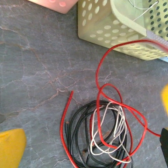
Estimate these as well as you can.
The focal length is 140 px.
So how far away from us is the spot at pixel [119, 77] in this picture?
25.8 cm

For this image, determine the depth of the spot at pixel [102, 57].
23.8 cm

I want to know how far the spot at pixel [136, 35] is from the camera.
18.4 cm

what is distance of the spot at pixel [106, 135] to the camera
22.1 cm

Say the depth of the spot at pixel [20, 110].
15.9 cm

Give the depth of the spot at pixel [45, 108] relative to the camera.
17.4 cm

